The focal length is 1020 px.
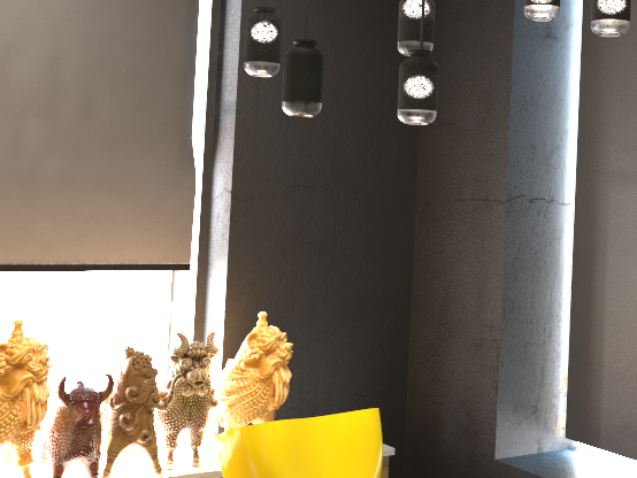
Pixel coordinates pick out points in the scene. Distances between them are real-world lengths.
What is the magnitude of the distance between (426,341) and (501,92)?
1361 millimetres

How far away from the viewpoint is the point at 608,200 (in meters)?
4.85

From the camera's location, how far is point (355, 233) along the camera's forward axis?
17.1 ft

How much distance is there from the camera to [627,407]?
15.7ft

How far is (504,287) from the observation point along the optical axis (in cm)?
486

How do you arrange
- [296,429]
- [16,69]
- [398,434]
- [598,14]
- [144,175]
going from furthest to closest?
1. [398,434]
2. [144,175]
3. [16,69]
4. [296,429]
5. [598,14]

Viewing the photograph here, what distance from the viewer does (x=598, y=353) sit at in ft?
16.1

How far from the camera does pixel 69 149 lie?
457 cm

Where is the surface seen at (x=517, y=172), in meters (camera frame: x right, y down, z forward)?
(0.95, -0.32, 4.86)

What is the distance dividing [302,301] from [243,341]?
372 millimetres

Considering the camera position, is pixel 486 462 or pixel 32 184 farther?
pixel 486 462

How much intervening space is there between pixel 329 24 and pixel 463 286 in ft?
4.81

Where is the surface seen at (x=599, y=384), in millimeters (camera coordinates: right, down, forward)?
(1333, 684, 4914)

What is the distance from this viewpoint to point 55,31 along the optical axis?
4.49 m

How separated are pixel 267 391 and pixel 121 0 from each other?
1901mm

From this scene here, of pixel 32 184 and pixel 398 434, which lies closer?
pixel 32 184

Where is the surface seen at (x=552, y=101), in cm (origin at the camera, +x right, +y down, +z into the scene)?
(115, -67, 495)

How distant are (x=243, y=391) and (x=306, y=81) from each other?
1809 mm

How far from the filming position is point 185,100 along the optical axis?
192 inches

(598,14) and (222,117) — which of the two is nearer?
(598,14)

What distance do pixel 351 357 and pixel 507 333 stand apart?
2.71ft

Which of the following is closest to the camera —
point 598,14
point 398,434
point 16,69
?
point 598,14

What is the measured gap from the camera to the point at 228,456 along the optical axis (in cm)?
384
